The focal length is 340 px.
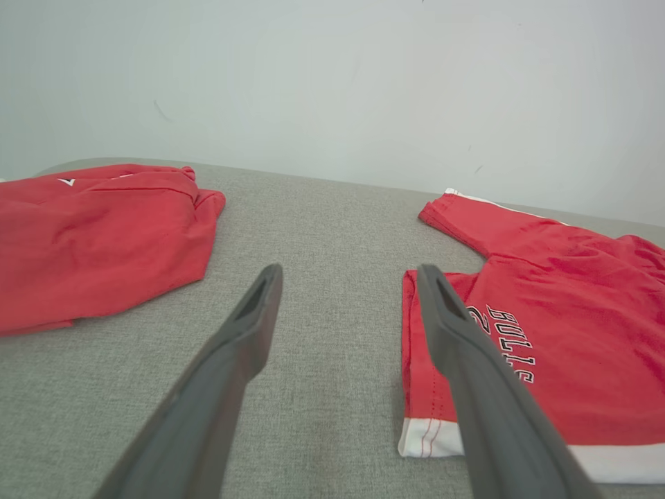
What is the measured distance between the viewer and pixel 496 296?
0.266m

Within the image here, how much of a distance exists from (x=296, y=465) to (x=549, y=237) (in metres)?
0.321

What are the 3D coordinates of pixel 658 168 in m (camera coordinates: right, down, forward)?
(0.650, -0.162, 0.628)

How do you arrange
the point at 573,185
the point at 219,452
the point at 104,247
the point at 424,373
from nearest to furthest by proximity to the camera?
the point at 219,452 < the point at 424,373 < the point at 104,247 < the point at 573,185

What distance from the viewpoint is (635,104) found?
0.560m

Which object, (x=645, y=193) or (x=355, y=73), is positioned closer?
(x=355, y=73)

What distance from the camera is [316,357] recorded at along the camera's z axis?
21.3 centimetres

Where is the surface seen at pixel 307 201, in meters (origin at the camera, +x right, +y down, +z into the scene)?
(-0.029, -0.053, 0.375)

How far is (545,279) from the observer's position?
11.38 inches

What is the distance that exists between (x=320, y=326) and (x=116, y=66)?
0.555 metres

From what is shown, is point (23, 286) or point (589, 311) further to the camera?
point (589, 311)

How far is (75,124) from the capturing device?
565 mm

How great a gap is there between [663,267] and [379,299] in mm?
296

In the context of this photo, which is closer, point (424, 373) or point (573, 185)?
point (424, 373)

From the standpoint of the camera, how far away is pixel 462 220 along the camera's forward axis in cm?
35.6

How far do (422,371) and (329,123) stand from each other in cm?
48.3

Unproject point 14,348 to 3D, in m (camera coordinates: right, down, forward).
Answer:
(-0.183, 0.057, 0.194)

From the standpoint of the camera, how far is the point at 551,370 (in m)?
0.223

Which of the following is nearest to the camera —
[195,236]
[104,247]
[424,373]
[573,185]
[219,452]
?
[219,452]

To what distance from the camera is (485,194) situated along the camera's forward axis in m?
0.654

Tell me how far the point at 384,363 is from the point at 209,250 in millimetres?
154

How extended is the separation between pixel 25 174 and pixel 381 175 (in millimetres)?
651

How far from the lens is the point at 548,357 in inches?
9.08
